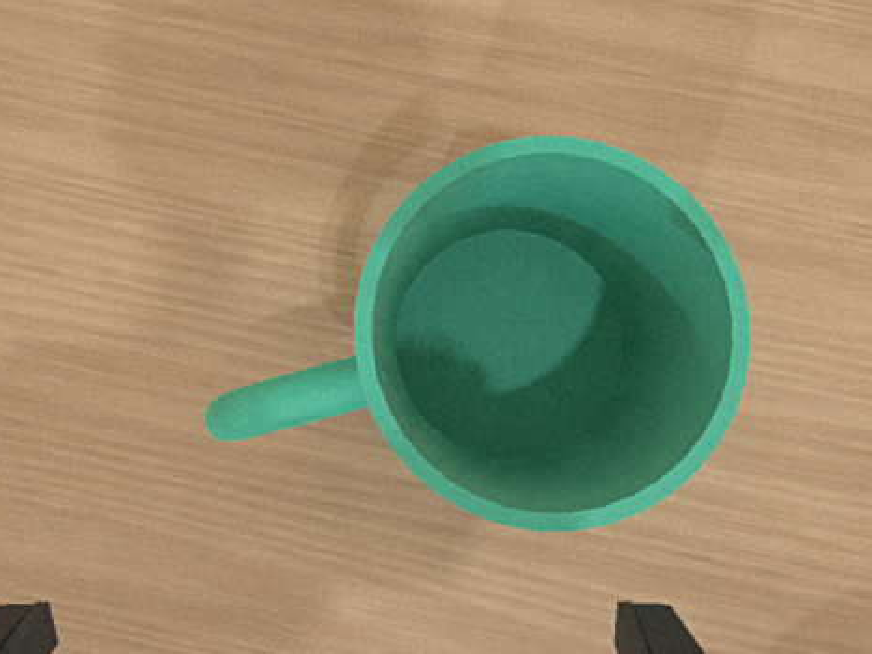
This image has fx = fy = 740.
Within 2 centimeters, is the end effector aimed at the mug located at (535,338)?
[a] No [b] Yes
[a]
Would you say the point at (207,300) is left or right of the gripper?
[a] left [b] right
[a]
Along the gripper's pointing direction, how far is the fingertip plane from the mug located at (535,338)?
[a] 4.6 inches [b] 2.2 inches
[a]
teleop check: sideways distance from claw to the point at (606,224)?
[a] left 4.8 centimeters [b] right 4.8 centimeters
[b]
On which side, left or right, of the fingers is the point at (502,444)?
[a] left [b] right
[b]
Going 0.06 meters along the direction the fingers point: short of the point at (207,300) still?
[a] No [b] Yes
[b]
